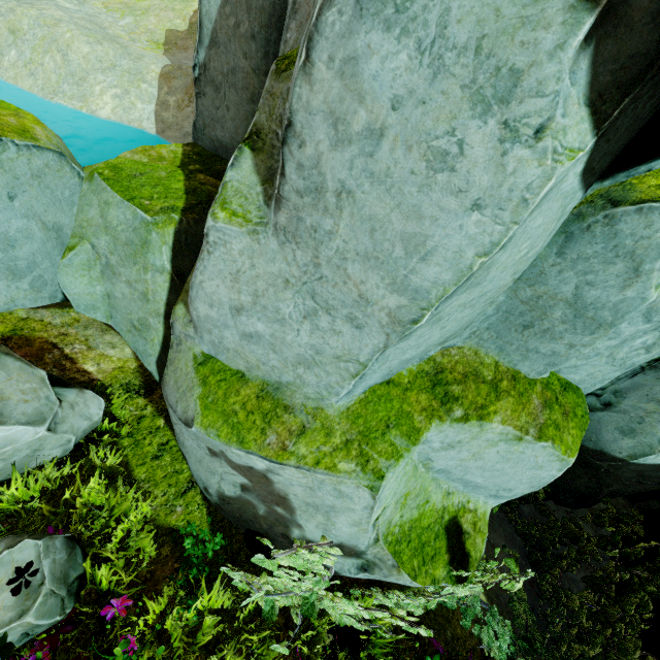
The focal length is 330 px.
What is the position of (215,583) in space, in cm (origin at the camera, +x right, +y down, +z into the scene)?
(-127, 280, 365)

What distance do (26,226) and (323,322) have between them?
4.35 meters

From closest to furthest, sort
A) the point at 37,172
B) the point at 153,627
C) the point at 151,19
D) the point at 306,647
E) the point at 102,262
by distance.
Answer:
the point at 153,627 → the point at 306,647 → the point at 37,172 → the point at 102,262 → the point at 151,19

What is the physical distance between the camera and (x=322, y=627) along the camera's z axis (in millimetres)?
3764

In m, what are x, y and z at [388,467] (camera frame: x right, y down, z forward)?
(0.53, 1.25, 2.99)

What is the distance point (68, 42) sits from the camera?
2480cm

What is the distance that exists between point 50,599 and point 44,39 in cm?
3745

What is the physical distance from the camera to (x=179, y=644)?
2949 millimetres

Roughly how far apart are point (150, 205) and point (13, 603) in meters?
4.38

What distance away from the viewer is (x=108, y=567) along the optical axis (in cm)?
316

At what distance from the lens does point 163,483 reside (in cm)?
404

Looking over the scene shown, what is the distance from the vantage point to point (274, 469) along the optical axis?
3.13 m

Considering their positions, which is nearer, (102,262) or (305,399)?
(305,399)

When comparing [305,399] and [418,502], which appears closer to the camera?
[305,399]

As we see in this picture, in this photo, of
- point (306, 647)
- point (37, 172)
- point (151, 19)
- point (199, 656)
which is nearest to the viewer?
point (199, 656)

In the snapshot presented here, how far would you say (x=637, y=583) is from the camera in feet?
13.6

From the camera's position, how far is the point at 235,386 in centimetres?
341

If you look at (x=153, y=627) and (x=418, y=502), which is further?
(x=418, y=502)

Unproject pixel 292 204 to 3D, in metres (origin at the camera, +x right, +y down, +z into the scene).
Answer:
(-0.26, -0.88, 2.32)

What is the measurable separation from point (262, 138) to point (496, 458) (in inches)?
146

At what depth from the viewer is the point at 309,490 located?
322 cm

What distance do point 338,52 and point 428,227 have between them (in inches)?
39.7

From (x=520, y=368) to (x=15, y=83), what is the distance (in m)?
37.7
